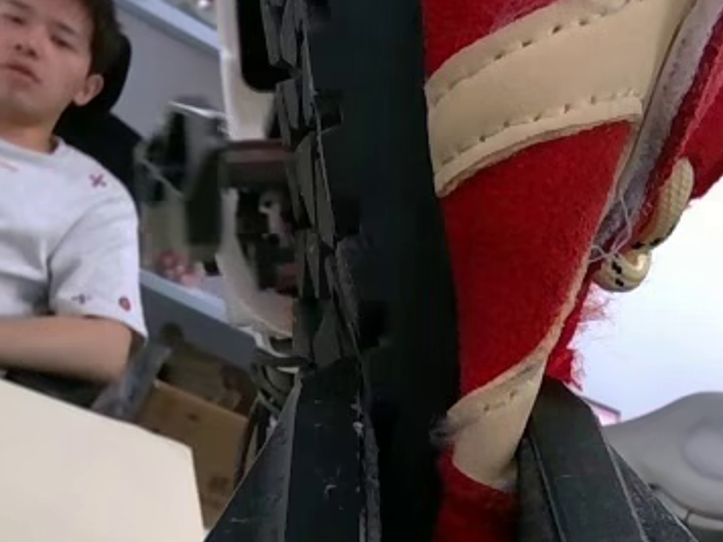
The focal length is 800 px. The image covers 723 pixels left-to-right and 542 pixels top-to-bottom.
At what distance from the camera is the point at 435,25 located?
0.081 metres

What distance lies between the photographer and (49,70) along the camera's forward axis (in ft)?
3.515

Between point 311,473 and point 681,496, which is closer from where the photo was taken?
point 311,473

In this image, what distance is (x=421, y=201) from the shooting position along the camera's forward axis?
82 mm

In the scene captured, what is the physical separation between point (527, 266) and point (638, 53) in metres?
0.023

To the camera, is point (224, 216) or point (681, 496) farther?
point (681, 496)

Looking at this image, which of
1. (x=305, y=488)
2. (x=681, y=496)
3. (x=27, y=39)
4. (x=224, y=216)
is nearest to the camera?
(x=305, y=488)

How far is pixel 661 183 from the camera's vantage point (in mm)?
83

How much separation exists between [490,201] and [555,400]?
0.070ft

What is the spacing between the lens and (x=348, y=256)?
0.084m

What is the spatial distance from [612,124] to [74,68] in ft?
3.700

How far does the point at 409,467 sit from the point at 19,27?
1.125 m

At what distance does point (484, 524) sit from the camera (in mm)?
72

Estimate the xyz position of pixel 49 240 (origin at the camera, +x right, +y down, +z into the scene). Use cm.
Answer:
(-41.5, -4.1, 106.9)

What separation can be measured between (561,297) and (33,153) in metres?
1.129

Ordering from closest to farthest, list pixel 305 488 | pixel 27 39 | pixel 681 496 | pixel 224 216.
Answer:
pixel 305 488 → pixel 224 216 → pixel 681 496 → pixel 27 39

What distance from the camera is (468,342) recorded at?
75mm

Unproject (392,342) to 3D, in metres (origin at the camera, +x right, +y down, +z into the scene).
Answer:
(0.003, 0.007, 0.080)

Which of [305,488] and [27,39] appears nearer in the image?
[305,488]

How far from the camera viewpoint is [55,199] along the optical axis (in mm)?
1084

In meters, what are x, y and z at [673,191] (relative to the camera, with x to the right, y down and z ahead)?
(0.035, -0.009, 0.091)

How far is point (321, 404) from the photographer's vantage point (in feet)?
0.261

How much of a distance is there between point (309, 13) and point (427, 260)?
3.1 centimetres
